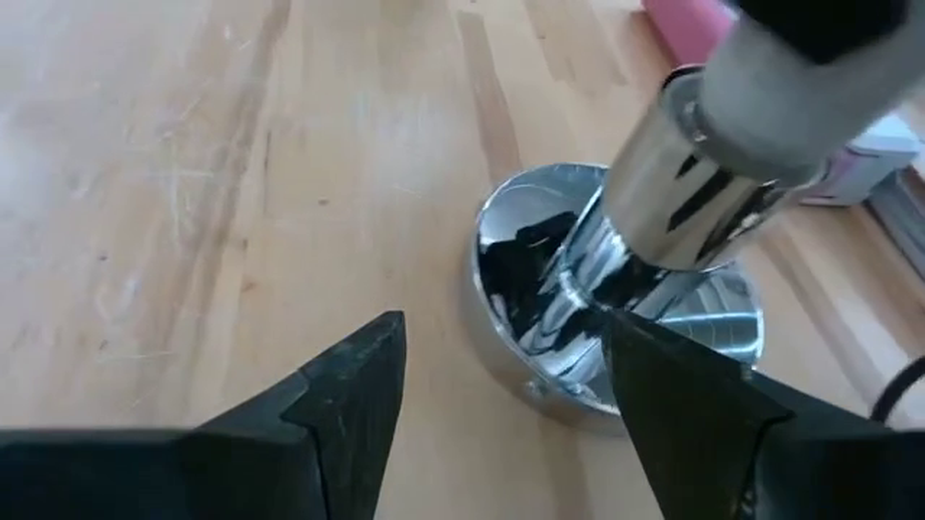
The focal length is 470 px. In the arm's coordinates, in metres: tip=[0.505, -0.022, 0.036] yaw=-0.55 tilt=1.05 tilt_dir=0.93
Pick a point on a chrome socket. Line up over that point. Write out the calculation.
Chrome socket: pixel (680, 188)
Going straight down, the gripper lands at: (478, 399)
Offset right in the picture ≈ 0.032 m
Offset up in the picture ≈ 0.022 m
Picture right, in the arm's axes = (cos(yaw), sin(yaw)) = (cos(-0.55), sin(-0.55)) = (0.853, -0.523)
Picture up, in the arm's axes = (-sin(yaw), cos(yaw)) = (0.523, 0.853)
Move = offset right × picture right + offset up × picture up = 0.032 × (0.853, -0.523) + 0.022 × (0.523, 0.853) = (0.039, 0.002) m
Target = tip + move = (0.505, -0.022) + (0.039, 0.002) = (0.544, -0.020) m
Length of the move = √(0.039² + 0.002²) = 0.039 m
Lined up before the move (within 0.02 m)? 0.039 ≥ 0.02, so no
